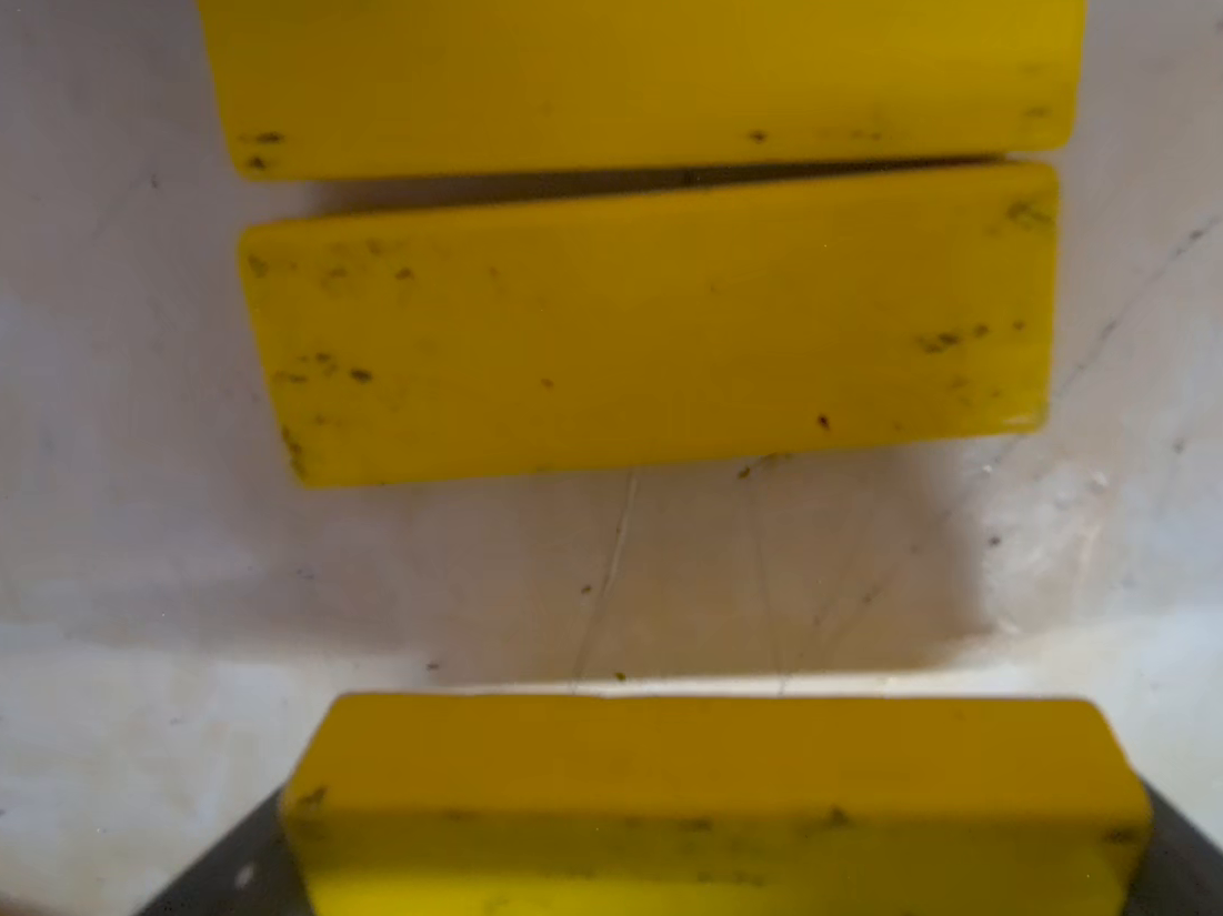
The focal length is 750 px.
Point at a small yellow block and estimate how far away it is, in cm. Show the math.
Location: (508, 834)
Endpoints: (286, 832), (1145, 839)
Size in pixels = sqrt((1145 - 286)**2 + (839 - 832)**2) = 859 px
Actual size ~ 9.0 cm
Distance from the camera = focal length * actual size / size in pixels = 750 * 9.0 / 859 = 7.9 cm
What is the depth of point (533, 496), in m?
0.107
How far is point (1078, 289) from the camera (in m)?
0.100
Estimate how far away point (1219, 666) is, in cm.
11.8
